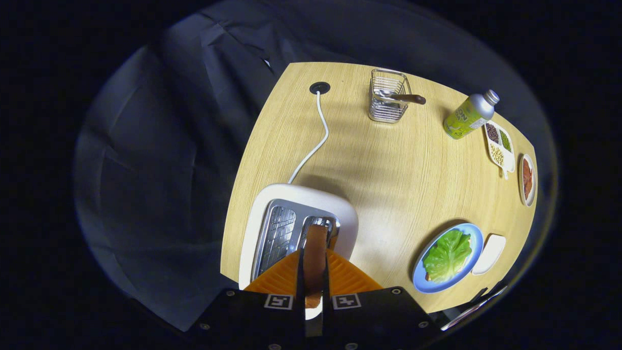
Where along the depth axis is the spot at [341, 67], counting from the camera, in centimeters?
41cm
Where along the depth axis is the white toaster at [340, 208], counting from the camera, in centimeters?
17cm
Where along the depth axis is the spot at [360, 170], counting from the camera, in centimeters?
34cm
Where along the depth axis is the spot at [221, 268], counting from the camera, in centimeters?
36cm
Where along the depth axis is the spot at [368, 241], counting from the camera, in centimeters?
30cm
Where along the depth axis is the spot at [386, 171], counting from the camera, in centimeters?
32cm
